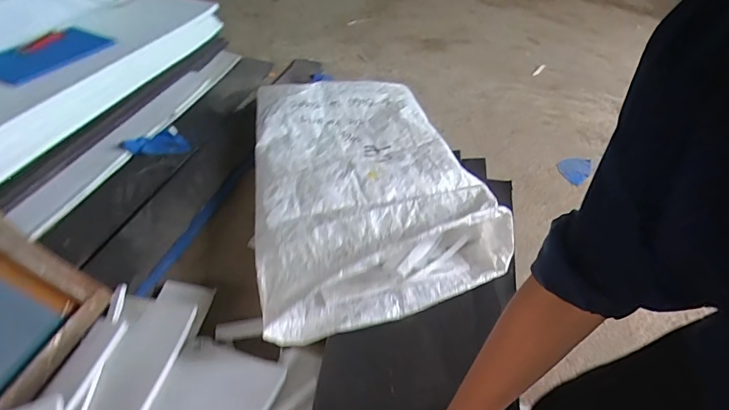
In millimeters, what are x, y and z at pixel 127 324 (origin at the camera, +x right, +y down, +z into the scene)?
(-409, 205, 704)

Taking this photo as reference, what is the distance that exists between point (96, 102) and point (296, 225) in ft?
2.788

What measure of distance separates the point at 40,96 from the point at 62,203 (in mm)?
308

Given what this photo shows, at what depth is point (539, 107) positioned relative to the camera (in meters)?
1.488

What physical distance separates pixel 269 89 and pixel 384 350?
809 mm

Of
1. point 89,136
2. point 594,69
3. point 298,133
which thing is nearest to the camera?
point 298,133

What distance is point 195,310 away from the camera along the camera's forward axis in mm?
741

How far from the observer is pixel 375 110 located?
3.700ft

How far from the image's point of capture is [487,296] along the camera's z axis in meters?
0.747

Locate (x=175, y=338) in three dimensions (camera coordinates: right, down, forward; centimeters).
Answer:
(-33.1, 23.4, 71.7)

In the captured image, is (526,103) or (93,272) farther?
(526,103)

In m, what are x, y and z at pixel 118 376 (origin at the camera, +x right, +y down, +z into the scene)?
(-0.398, 0.277, 0.663)

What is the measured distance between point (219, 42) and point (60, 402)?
1.473m

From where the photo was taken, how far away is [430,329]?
704mm

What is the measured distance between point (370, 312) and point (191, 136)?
0.997 m

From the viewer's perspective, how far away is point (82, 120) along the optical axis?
1.232 meters

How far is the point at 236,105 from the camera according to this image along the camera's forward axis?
4.549 ft

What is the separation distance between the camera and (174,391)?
63.3 centimetres

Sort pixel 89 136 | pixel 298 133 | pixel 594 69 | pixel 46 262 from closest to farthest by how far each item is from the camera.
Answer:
1. pixel 46 262
2. pixel 298 133
3. pixel 89 136
4. pixel 594 69

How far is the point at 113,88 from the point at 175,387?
91.6 cm

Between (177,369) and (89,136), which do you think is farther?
(89,136)

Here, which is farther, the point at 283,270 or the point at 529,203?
the point at 529,203

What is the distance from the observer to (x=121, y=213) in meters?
1.015
